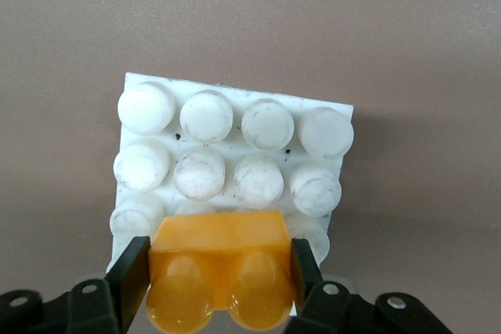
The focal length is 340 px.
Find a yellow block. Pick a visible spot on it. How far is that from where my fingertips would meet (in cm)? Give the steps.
Where the fingertips would meet: at (220, 254), depth ≈ 16.4 cm
Yellow block: at (220, 266), depth ≈ 14.1 cm
Forward = object depth - fingertip depth = 14.1 - 16.4 = -2.3 cm
Right of the fingertips ≈ 0.1 cm
Down from the fingertips ≈ -0.4 cm
Total distance = √(forward² + right² + down²) = √((-2.3)² + 0.1² + (-0.4)²) = 2.3 cm
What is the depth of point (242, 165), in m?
0.190
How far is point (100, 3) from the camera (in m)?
0.187
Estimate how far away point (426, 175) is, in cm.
21.1
